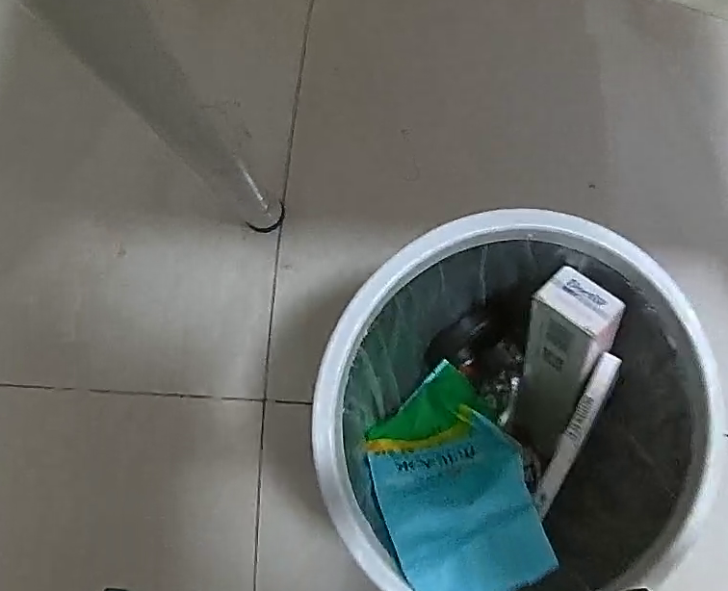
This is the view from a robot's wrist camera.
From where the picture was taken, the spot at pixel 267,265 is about 60 cm away.
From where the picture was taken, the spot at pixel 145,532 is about 55 cm away.
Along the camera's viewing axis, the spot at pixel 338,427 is 32 cm out.
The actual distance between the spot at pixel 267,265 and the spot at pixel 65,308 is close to 23 cm.
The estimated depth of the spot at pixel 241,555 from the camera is 54 cm.
